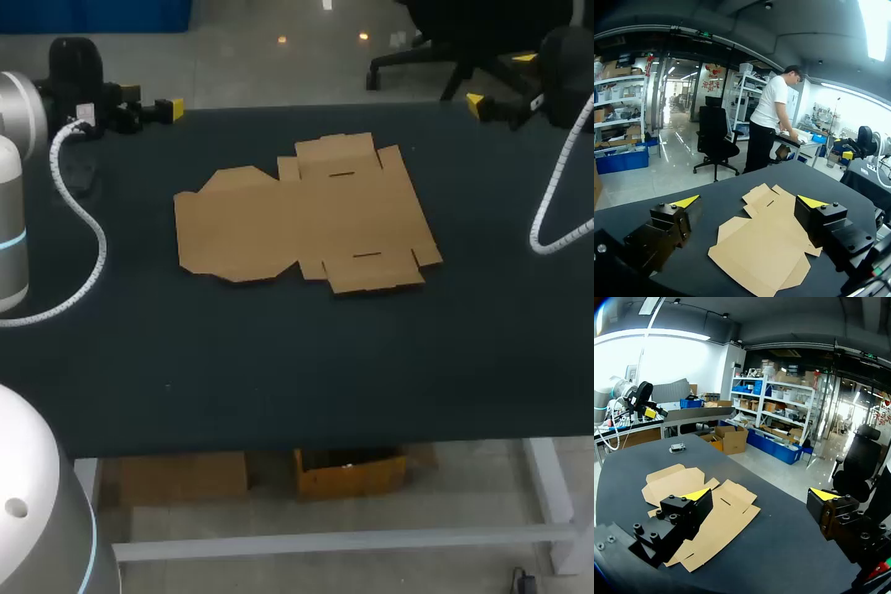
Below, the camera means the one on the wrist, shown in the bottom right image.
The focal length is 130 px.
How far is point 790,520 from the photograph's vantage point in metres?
0.33

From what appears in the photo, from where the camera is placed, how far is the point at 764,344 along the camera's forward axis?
9.315 ft

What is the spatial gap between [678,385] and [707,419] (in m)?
1.43

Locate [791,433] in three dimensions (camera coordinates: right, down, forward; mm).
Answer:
(999, -253, 2562)

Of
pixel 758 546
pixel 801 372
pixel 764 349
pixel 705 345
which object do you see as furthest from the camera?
pixel 764 349

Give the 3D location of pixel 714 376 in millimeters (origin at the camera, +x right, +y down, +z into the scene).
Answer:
(-891, -2000, 3432)

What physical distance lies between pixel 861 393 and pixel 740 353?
406.5cm

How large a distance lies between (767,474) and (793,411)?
4.785ft

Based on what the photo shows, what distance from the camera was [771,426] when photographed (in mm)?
3004

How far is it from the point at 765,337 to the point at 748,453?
114.21 inches

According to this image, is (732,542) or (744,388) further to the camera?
(744,388)

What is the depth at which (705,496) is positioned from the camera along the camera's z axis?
0.10 metres

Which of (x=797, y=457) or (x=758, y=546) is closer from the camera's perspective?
(x=758, y=546)

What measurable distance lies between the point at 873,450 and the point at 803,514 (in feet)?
4.95

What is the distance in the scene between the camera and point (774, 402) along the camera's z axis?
279.7 centimetres

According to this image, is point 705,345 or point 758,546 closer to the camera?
point 758,546

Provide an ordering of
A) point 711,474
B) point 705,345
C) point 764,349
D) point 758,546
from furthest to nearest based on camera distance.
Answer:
point 764,349 → point 705,345 → point 711,474 → point 758,546

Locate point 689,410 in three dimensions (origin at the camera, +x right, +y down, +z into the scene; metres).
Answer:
(-0.805, -0.523, 1.797)

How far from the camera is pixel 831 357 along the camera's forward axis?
230.7cm

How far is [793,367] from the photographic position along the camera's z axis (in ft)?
6.94

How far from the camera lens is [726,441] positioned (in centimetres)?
210.4

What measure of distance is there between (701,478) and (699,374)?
3494 millimetres

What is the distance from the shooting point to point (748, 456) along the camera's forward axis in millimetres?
2269
